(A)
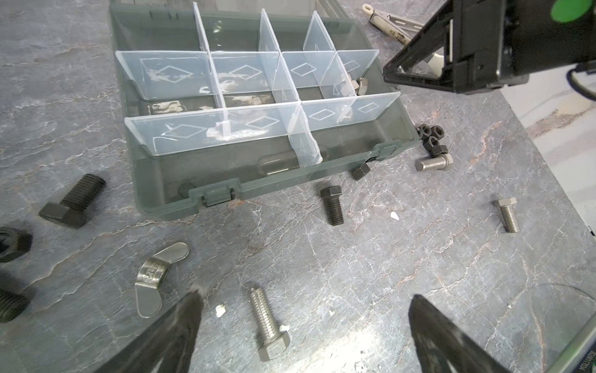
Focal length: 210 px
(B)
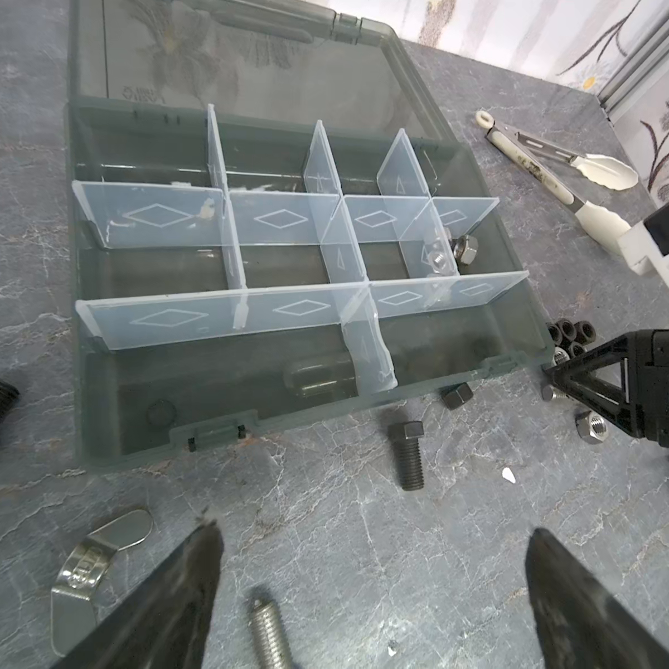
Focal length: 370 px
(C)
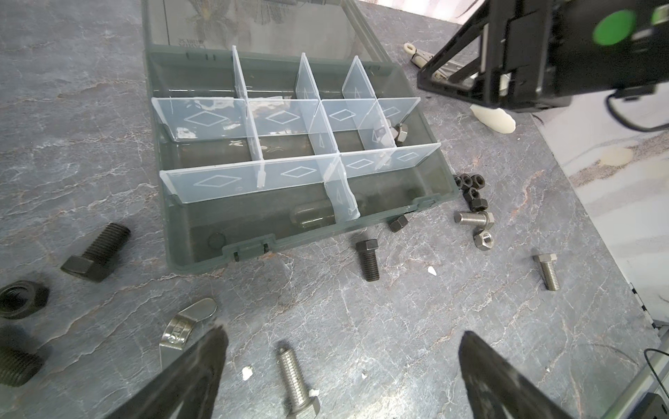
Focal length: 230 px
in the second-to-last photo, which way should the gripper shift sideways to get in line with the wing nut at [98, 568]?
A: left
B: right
A
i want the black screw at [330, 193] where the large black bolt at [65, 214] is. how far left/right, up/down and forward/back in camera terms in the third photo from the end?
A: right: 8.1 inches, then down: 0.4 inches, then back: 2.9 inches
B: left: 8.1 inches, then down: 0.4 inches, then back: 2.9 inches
B
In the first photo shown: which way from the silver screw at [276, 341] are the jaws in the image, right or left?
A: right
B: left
A
